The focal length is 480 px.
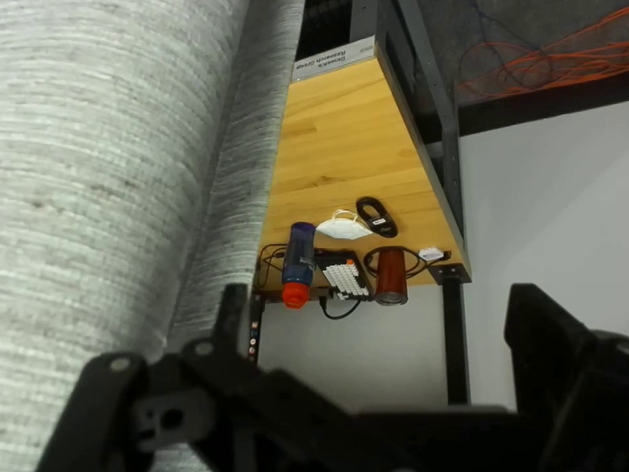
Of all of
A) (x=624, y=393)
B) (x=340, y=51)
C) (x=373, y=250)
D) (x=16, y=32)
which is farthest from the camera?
(x=373, y=250)

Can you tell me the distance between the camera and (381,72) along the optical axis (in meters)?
0.81

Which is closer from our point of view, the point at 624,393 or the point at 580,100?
the point at 624,393

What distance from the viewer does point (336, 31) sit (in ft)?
2.89

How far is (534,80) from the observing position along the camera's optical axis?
63.48 inches

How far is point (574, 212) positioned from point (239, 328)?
145.3 centimetres

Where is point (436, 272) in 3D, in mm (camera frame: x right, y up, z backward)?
(345, -104, -1402)

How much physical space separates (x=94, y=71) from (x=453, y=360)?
4.366 feet

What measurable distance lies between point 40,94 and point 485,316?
4.447ft

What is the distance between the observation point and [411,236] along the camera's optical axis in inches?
49.33

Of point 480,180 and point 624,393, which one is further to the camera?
point 480,180

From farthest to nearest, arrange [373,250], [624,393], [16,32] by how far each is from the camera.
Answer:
[373,250] → [16,32] → [624,393]

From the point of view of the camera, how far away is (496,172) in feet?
5.05

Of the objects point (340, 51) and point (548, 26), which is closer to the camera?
point (340, 51)

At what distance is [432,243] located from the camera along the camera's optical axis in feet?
4.22

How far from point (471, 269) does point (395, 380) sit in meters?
0.39

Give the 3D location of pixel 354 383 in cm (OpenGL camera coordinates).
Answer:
(11.7, -43.9, -143.8)

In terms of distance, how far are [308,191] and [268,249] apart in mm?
292

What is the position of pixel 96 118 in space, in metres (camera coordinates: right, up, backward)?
(-0.064, 0.034, -0.137)

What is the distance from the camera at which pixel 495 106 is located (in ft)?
5.41

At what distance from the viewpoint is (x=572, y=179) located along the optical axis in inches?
56.09

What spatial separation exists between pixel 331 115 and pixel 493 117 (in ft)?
3.11

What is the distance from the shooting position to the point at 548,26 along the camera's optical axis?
148.4 centimetres
